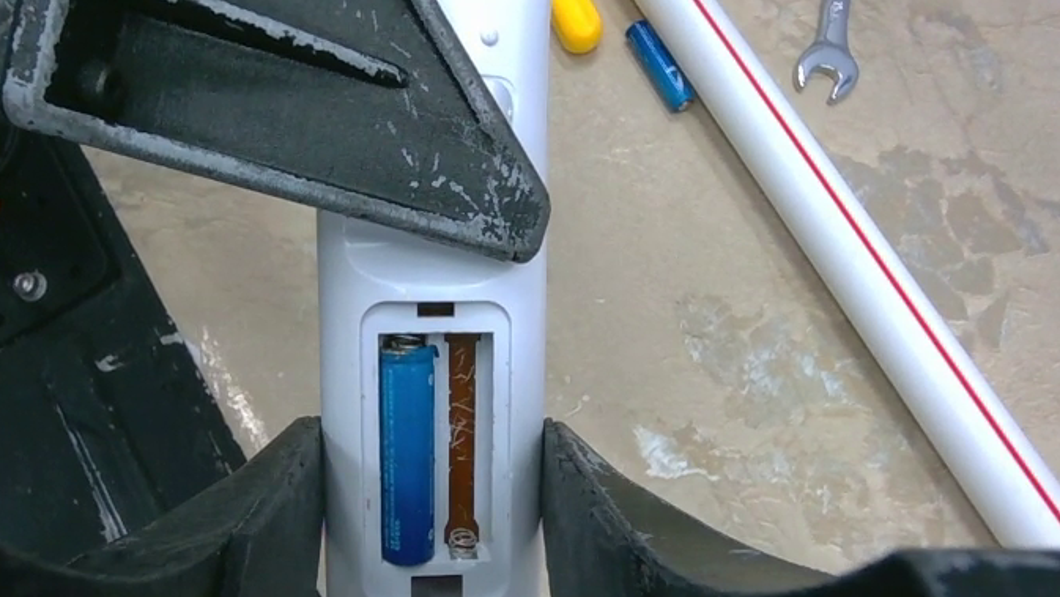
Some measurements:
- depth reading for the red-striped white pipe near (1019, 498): 22.4 cm
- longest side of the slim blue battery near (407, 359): 4.2 cm
